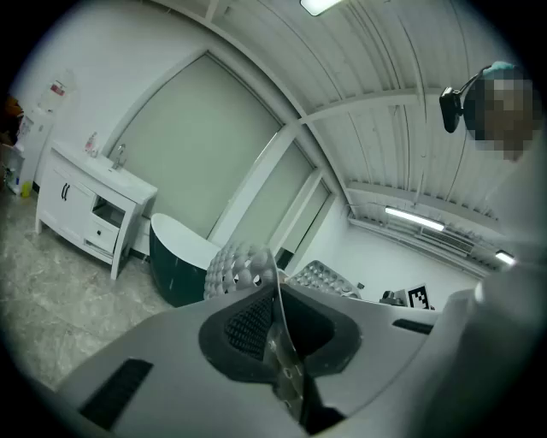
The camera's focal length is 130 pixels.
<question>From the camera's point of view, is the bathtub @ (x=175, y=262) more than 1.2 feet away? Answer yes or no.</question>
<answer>yes</answer>
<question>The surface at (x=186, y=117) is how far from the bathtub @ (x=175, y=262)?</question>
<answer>5.0 feet</answer>
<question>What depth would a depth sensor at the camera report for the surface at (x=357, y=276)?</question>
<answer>9.7 feet</answer>
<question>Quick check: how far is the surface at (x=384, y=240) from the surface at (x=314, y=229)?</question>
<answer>7.1 feet</answer>
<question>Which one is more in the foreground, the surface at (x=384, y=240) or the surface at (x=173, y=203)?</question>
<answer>the surface at (x=173, y=203)</answer>
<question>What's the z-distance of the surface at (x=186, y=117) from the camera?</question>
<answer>3.5 feet</answer>
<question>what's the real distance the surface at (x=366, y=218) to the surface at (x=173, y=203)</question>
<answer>15.1 feet</answer>
